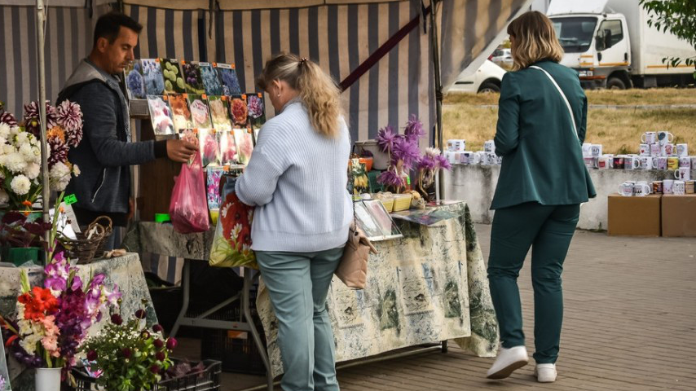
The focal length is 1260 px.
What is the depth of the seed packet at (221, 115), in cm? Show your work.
Endpoints: (216, 96), (223, 130)
True span ≈ 20.9 cm
Span in pixels = √((223 - 216)² + (130 - 96)²) = 35 px
Distance from the camera = focal length · true span / span in pixels = 1260 · 20.9 / 35 = 752.4 cm
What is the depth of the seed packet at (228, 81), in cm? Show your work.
Endpoints: (224, 63), (234, 95)
True span ≈ 21.1 cm
Span in pixels = √((234 - 224)² + (95 - 63)²) = 34 px
Distance from the camera = focal length · true span / span in pixels = 1260 · 21.1 / 34 = 781.9 cm
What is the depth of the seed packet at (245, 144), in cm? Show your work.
Endpoints: (241, 128), (246, 164)
True span ≈ 21.5 cm
Span in pixels = √((246 - 241)² + (164 - 128)²) = 36 px
Distance from the camera = focal length · true span / span in pixels = 1260 · 21.5 / 36 = 752.5 cm
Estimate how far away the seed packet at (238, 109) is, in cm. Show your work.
Endpoints: (237, 96), (239, 126)
True span ≈ 19.0 cm
Span in pixels = √((239 - 237)² + (126 - 96)²) = 30 px
Distance from the camera = focal length · true span / span in pixels = 1260 · 19.0 / 30 = 798.0 cm
